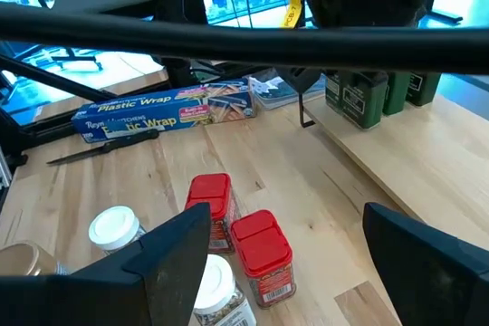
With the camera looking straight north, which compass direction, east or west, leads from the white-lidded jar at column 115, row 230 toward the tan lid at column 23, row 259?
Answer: west
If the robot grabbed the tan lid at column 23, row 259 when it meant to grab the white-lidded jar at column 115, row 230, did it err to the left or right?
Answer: left
